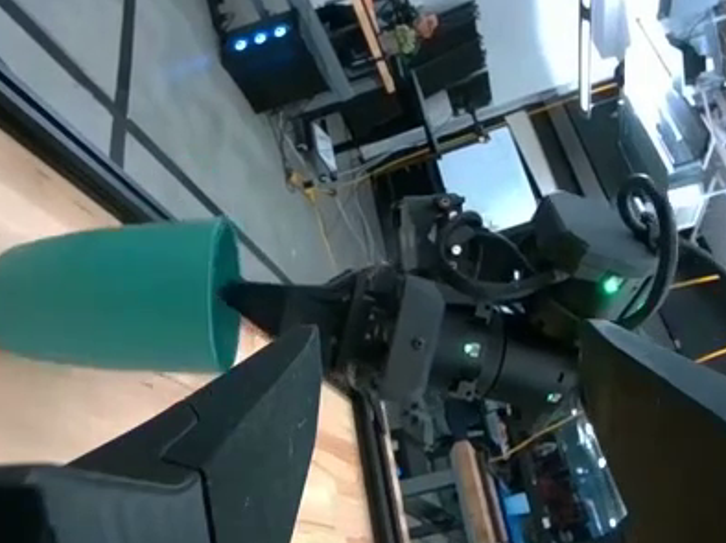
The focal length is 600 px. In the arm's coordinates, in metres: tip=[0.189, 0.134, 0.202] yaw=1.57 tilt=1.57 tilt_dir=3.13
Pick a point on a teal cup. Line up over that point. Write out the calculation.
Teal cup: pixel (104, 300)
Going straight down, the gripper lands: left of the picture
Offset right in the picture ≈ 0.015 m
Offset up in the picture ≈ 0.140 m
Picture right, in the arm's axes = (cos(yaw), sin(yaw)) = (cos(1.57), sin(1.57)) = (0.001, 1.000)
Picture up, in the arm's axes = (-sin(yaw), cos(yaw)) = (-1.000, 0.001)
Move = offset right × picture right + offset up × picture up = 0.015 × (0.001, 1.000) + 0.140 × (-1.000, 0.001) = (-0.140, 0.015) m
Target = tip + move = (0.189, 0.134) + (-0.140, 0.015) = (0.049, 0.149) m
Distance to move = √((-0.140)² + 0.015²) = 0.141 m
Lined up before moving (within 0.02 m)? 0.141 ≥ 0.02, so no
